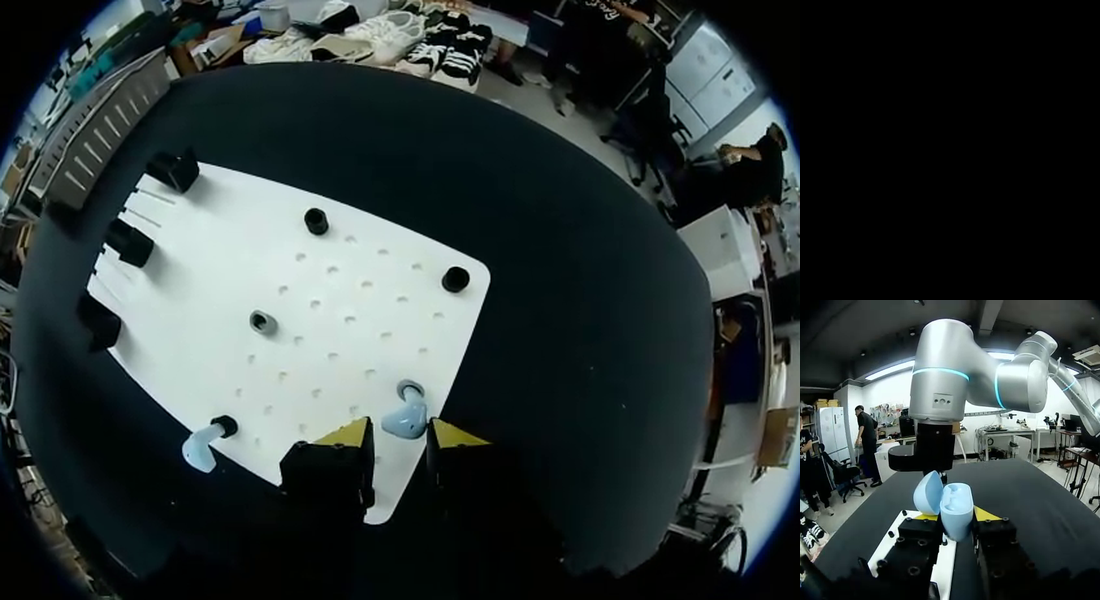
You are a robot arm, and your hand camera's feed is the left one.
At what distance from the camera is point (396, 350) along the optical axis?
13.4cm

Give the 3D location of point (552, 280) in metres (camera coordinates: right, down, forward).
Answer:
(0.101, -0.014, 0.162)

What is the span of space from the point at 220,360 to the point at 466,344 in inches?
5.25

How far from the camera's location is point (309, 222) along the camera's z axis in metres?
0.134

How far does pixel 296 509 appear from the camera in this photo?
0.054 m

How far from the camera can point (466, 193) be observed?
6.71 inches

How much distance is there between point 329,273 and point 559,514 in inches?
8.79

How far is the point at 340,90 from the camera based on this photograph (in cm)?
19.0

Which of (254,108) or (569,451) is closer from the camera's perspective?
(569,451)

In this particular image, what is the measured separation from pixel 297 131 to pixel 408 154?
0.089 metres

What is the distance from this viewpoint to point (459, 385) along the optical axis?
0.140 m

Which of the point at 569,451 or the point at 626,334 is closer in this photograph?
the point at 569,451

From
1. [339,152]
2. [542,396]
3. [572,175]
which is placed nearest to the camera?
[542,396]

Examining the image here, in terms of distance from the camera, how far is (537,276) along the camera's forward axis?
162mm

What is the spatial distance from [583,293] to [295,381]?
7.56 inches

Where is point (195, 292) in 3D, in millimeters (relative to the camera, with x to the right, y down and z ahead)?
(-121, -7, 130)

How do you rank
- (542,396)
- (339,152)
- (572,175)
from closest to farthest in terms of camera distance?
(542,396)
(339,152)
(572,175)

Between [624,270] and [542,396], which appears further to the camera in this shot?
[624,270]

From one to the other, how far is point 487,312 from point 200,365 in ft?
0.548

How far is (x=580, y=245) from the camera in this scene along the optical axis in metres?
0.173

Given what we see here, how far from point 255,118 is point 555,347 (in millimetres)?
291

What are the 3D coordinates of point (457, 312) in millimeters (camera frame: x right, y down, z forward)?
(30, 7, 142)

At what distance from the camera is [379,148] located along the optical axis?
17.3 cm
